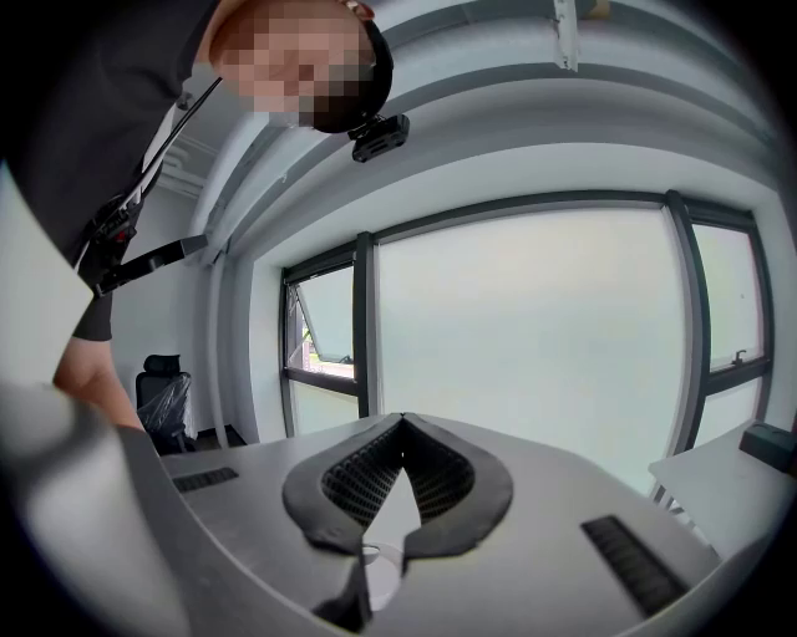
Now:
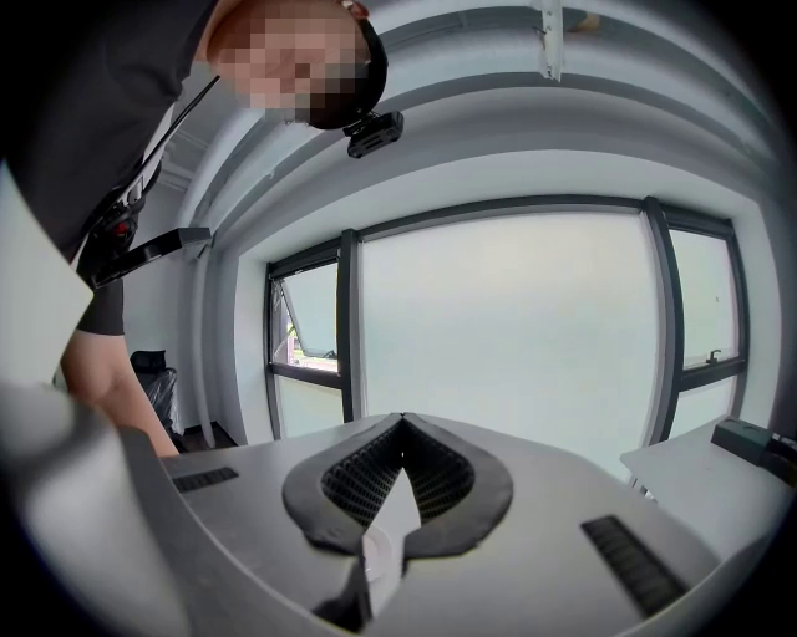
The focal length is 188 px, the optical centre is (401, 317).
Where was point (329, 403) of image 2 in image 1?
[345, 410]
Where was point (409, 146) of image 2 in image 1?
[421, 144]
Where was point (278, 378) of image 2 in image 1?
[293, 384]
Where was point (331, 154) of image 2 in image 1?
[343, 156]
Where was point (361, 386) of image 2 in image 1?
[378, 392]
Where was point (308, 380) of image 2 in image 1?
[323, 386]
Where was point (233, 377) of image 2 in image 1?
[248, 382]
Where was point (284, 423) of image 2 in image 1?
[298, 429]
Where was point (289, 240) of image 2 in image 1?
[303, 245]
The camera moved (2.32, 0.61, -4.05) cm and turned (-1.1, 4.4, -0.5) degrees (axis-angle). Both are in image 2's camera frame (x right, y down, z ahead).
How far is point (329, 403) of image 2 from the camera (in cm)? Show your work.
In image 1: (345, 410)
Lens distortion: too large to triangulate
Depth ≈ 114.9 cm
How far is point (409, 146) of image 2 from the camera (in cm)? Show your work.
In image 1: (421, 144)
Lens distortion: too large to triangulate
Depth ≈ 59.6 cm
